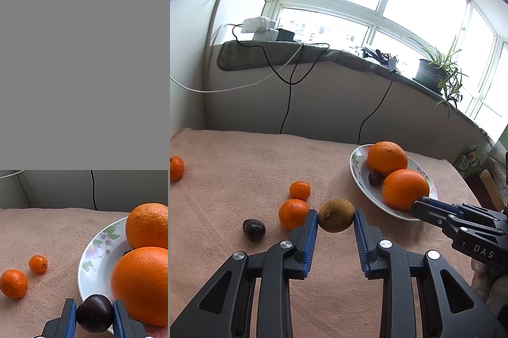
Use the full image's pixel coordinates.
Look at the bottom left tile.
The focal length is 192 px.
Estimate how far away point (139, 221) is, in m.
0.178
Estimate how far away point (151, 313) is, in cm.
13.4
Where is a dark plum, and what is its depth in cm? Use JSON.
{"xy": [94, 314], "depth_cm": 10.8}
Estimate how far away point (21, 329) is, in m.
0.195
